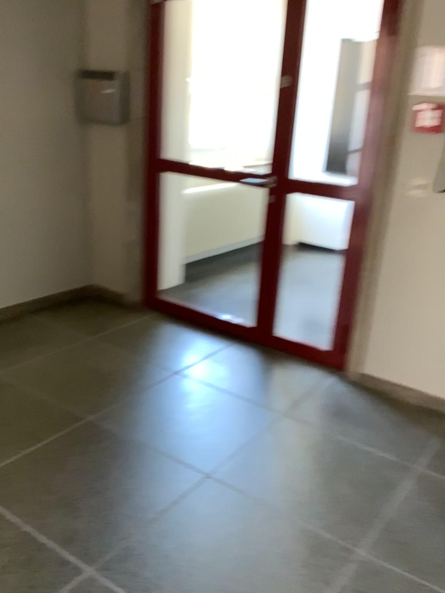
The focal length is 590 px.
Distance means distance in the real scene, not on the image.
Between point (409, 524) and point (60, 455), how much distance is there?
147 centimetres

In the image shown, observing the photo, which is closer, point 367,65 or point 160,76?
point 367,65

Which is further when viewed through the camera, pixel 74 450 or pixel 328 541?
pixel 74 450

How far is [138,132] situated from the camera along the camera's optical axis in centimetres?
415

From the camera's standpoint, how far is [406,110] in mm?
3021

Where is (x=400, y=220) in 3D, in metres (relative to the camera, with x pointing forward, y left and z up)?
(3.16, -0.95, 0.40)

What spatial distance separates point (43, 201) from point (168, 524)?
8.66 feet

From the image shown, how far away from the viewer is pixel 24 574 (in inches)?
76.0

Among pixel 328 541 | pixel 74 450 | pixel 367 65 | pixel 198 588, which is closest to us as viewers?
pixel 198 588

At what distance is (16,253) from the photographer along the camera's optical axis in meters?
4.03

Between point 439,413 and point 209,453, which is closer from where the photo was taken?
point 209,453

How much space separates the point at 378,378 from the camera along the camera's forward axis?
11.2 ft

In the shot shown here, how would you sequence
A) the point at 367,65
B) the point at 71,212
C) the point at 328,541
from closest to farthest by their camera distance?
the point at 328,541
the point at 367,65
the point at 71,212

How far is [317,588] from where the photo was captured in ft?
6.42

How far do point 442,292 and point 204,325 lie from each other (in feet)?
5.41

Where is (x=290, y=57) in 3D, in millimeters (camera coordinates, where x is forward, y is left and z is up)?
(3333, -377, 1332)

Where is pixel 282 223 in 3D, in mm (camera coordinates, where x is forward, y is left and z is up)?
(3613, -361, 444)

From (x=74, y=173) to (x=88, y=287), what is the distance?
0.84 metres

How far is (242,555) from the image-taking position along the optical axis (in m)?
2.08

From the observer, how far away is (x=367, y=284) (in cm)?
334

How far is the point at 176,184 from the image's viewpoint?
4.46 m

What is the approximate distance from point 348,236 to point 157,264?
1785 mm

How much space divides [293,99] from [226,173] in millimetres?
656
